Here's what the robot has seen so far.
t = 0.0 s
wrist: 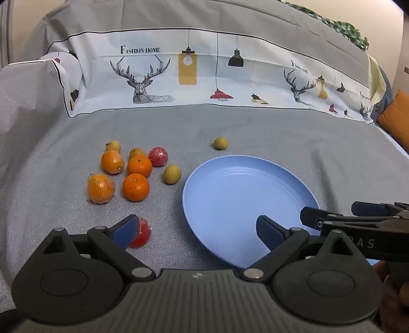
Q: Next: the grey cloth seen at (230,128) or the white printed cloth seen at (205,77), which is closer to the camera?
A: The grey cloth
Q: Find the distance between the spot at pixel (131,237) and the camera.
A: Approximately 12.2 cm
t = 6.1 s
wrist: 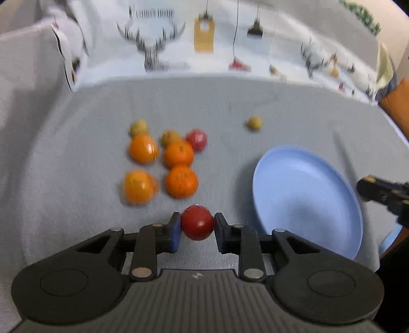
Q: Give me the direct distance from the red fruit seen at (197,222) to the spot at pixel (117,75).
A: Approximately 40.8 cm
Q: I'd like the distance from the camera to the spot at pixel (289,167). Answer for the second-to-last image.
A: Approximately 35.2 cm
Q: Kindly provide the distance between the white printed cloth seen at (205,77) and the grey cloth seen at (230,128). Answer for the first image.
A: Approximately 26.7 cm
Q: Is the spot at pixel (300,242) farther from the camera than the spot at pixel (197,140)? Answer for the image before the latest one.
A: Nope
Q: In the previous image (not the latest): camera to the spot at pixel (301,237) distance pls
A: Approximately 8.3 cm
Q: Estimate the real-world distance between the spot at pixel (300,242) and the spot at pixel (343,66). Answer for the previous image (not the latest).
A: Approximately 107.0 cm
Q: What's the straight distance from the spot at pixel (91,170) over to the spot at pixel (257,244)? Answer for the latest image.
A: Approximately 22.0 cm
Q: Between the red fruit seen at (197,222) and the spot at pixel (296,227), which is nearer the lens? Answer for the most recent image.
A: The red fruit seen at (197,222)
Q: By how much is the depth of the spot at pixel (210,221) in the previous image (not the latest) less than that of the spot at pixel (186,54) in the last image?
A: 23.5 cm
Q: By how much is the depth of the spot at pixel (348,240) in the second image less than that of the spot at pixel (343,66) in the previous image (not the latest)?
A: 45.7 cm
